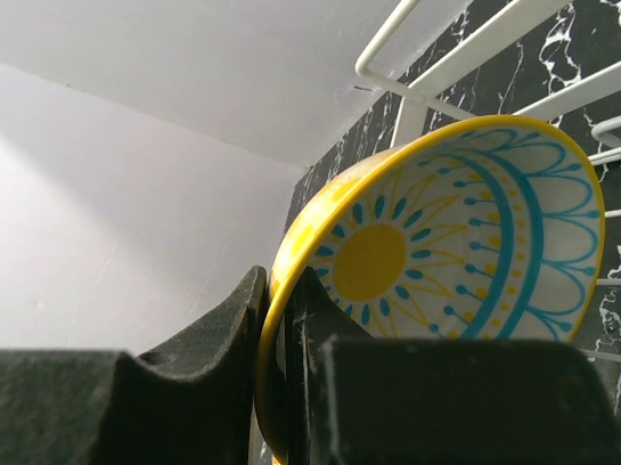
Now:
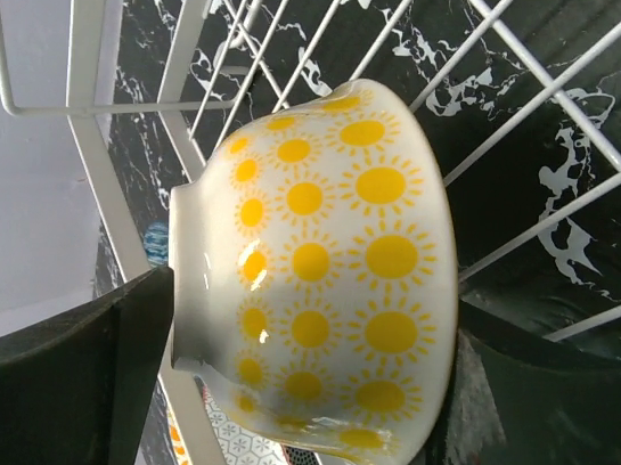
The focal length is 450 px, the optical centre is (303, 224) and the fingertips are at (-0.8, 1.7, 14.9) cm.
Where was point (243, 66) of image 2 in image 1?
out of view
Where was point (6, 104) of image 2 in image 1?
[360, 63]
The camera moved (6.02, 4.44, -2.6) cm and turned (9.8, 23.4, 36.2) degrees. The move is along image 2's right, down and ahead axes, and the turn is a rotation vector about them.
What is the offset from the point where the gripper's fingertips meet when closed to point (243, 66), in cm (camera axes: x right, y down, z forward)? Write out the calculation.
In image 1: out of view, so can't triangulate
Depth by eye ≈ 28.1 cm
Right of the camera = (x − centre x) × depth ÷ focal length = (243 − 303) × 28.1 ÷ 450 = -3.7 cm
Down from the camera = (y − centre y) × depth ÷ focal length = (66 − 224) × 28.1 ÷ 450 = -9.9 cm
Offset = (right, down, depth) − fingertips = (-3.7, -9.9, 28.1) − (-0.8, 1.7, 14.9) = (-2.9, -11.6, 13.2) cm
Between the fingers? no
